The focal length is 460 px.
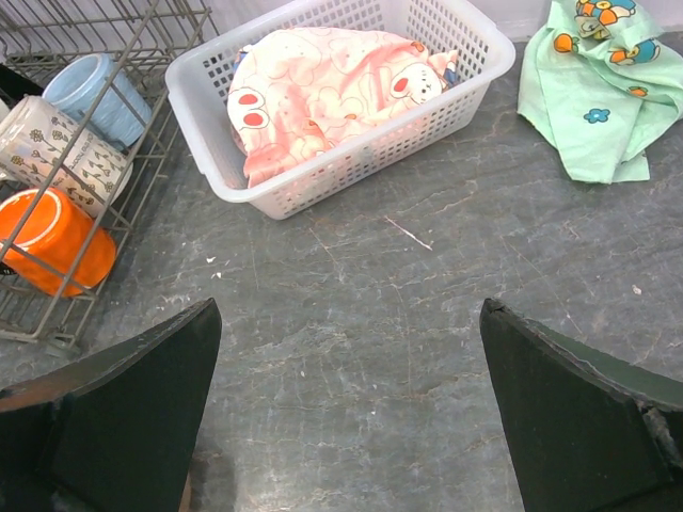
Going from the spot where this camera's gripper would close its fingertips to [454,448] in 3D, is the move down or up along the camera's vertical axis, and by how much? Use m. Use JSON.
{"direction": "down", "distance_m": 0.150}

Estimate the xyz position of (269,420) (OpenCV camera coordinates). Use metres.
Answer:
(-0.068, 0.157, 0.440)

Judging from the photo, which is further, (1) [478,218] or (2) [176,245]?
(2) [176,245]

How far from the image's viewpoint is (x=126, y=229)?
53.7cm

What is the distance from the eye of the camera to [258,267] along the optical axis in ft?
1.732

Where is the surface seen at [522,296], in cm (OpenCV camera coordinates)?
(17.9, 4.0, 45.1)

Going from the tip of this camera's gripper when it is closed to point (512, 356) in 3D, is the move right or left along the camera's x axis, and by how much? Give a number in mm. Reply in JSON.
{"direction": "right", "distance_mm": 42}

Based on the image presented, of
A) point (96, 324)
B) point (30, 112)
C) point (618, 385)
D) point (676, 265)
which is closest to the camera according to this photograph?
point (618, 385)

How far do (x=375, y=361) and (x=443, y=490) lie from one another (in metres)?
0.127

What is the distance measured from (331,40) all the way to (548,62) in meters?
0.270

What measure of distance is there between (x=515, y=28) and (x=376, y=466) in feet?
1.979

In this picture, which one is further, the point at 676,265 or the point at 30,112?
the point at 30,112

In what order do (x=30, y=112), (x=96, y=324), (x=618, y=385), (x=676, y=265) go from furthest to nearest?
(x=96, y=324)
(x=30, y=112)
(x=676, y=265)
(x=618, y=385)

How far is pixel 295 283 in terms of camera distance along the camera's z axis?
1.668 feet

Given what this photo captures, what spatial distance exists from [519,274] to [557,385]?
395 millimetres

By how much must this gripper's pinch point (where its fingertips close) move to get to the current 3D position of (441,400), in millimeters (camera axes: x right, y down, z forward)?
(89, 115, 269)

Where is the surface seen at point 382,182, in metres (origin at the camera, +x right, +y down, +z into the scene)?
(0.050, -0.087, 0.552)

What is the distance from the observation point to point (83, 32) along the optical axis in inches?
28.83

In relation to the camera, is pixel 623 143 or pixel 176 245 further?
pixel 176 245

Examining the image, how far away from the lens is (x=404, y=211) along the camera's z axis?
0.527m

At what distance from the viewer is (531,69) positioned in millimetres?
566

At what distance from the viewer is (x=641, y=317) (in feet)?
1.375

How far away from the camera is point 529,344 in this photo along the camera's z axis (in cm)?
10.7

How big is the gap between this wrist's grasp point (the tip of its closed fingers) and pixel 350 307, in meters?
0.334

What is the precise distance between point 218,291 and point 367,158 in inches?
8.77

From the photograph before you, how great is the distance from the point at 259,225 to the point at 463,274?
24.5 cm

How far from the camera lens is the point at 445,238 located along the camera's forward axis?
1.638 feet
